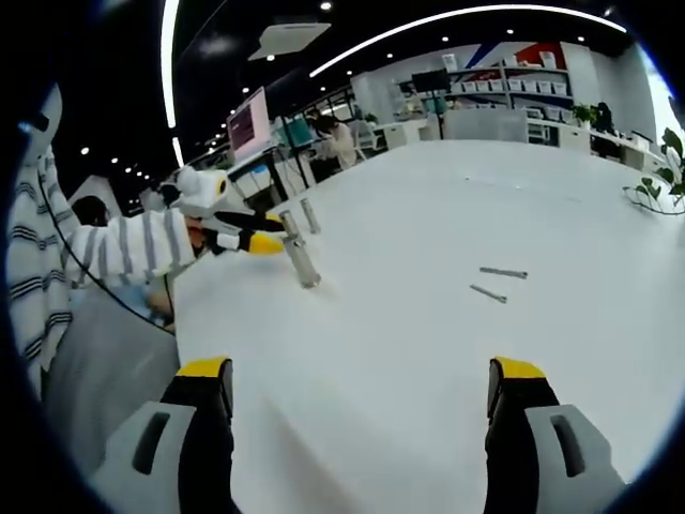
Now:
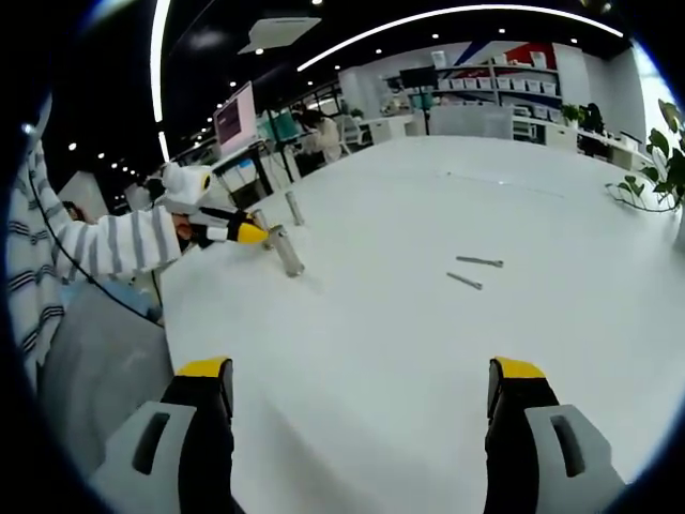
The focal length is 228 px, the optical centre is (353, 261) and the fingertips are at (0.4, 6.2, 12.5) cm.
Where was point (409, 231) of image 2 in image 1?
[428, 240]
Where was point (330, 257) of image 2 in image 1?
[346, 267]
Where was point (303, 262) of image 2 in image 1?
[319, 273]
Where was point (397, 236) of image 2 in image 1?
[416, 245]
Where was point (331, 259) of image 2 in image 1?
[347, 269]
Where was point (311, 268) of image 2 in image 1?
[326, 277]
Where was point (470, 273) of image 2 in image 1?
[494, 285]
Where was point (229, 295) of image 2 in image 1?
[241, 304]
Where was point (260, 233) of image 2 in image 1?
[273, 243]
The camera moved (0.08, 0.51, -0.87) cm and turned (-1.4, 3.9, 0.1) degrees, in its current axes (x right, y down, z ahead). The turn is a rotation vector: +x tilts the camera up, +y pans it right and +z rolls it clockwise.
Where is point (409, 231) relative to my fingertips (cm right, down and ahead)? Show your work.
In image 1: (428, 240)
Lens distortion: small
Without the rotation = (428, 240) rotated by (1.4, -3.9, -0.1) degrees = (411, 235)
Shift in y = 235 - 231 = 4 px, too small to triangulate
Depth by eye ≈ 29.2 cm
Right of the camera = (x - centre x) * depth / focal length = (409 - 353) * 29.2 / 228 = 7.2 cm
Down from the camera = (y - centre y) * depth / focal length = (231 - 261) * 29.2 / 228 = -3.8 cm
From the fingertips = (right, down, depth) - fingertips = (7.2, -3.8, 29.2) - (0.4, 6.2, 12.5) = (6.8, -10.0, 16.7) cm
Would closing now pinch that exact spot? no
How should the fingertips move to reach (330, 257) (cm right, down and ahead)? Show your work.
In image 1: (346, 267)
Lens distortion: small
Without the rotation = (346, 267) rotated by (1.4, -3.9, -0.1) degrees = (330, 261)
Shift in y = 261 - 257 = 4 px, too small to triangulate
Depth by eye ≈ 29.0 cm
Right of the camera = (x - centre x) * depth / focal length = (330 - 353) * 29.0 / 228 = -2.9 cm
Down from the camera = (y - centre y) * depth / focal length = (257 - 261) * 29.0 / 228 = -0.5 cm
From the fingertips = (right, down, depth) - fingertips = (-2.9, -0.5, 29.0) - (0.4, 6.2, 12.5) = (-3.3, -6.7, 16.5) cm
Would closing now pinch that exact spot? no
